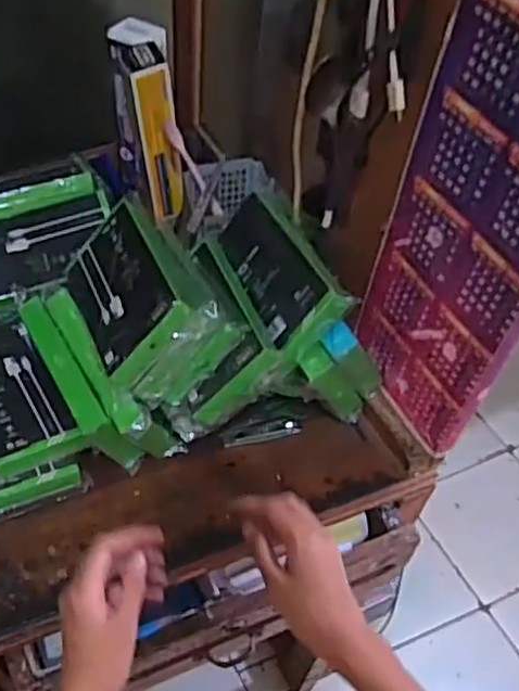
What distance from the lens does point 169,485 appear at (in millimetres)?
626

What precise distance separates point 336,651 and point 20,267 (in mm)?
468

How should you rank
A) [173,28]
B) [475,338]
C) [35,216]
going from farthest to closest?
[173,28] > [35,216] > [475,338]

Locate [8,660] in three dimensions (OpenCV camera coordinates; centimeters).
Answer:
(-21.9, 27.3, 53.0)

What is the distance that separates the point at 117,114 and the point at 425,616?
1.085 m

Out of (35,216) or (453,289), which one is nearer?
(453,289)

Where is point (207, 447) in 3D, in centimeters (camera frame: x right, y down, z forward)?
(-5.1, 10.0, 65.2)

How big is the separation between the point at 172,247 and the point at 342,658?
0.400 m

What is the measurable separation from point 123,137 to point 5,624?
57.7 cm

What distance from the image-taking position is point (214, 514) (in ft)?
2.039

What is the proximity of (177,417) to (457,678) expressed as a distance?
103.0 centimetres

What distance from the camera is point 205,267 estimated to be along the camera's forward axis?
658 millimetres

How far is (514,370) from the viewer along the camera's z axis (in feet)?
5.860

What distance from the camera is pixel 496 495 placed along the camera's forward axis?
5.145 feet

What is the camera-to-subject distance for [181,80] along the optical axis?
2.855 ft

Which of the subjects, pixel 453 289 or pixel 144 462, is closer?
pixel 453 289

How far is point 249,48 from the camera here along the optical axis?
2.838ft

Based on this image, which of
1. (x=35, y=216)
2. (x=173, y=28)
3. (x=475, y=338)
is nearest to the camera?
(x=475, y=338)

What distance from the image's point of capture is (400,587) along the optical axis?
139.3 centimetres

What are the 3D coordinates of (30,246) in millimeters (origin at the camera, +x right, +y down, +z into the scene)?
(-231, -96, 690)

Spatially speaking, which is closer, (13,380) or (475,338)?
(475,338)

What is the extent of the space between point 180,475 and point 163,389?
9.5 cm

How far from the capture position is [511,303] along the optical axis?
520 millimetres
